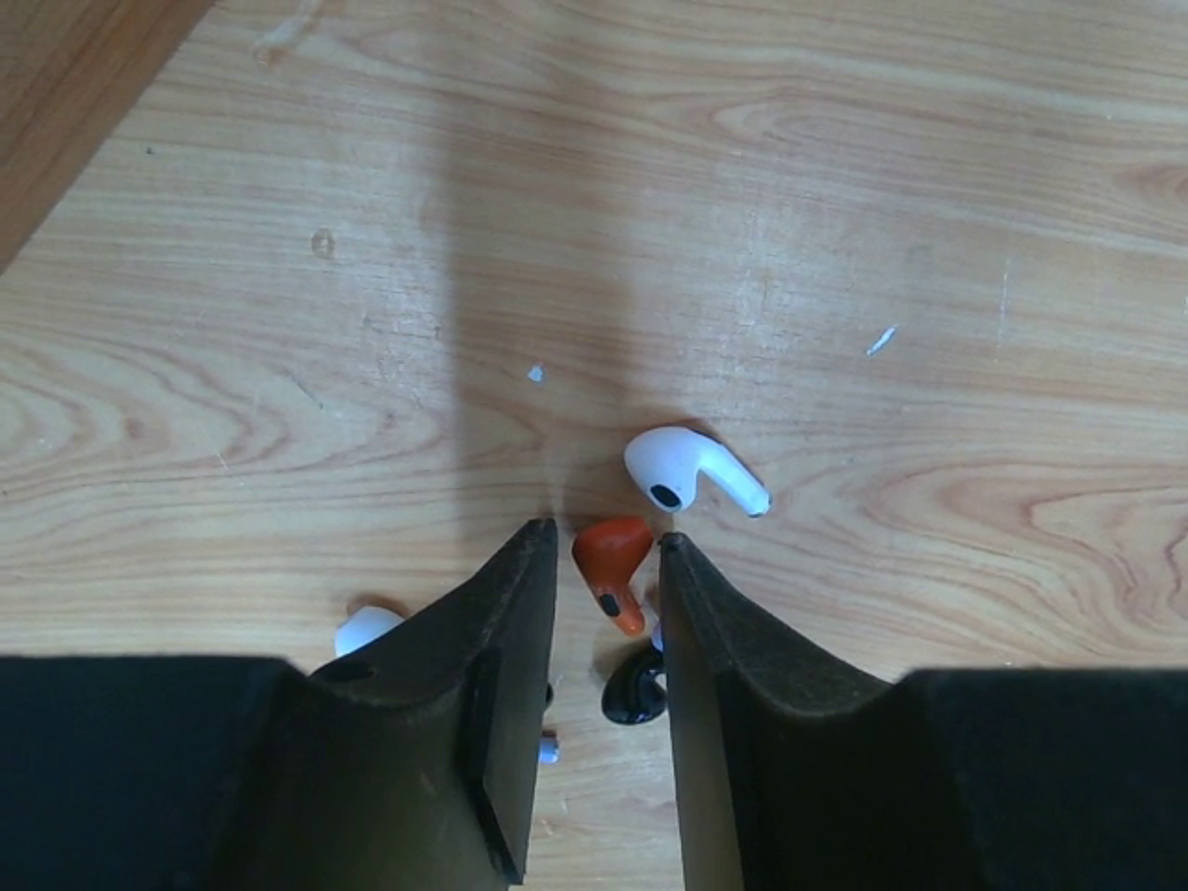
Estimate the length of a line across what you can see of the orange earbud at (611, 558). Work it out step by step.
True size ≈ 2.0 cm
Opposite edges: (605, 612), (616, 518)
Size in the image = √((616 − 605)² + (612 − 518)²) = 95 px
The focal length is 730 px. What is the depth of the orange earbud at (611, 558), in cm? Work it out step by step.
Depth = focal length × true size / size in the image = 730 × 2.0 / 95 = 15.4 cm
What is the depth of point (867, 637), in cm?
17.3
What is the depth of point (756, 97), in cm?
11.2
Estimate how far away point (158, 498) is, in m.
0.140
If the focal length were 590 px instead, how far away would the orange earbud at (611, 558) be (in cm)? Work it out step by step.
Depth = focal length × true size / size in the image = 590 × 2.0 / 95 = 12.4 cm
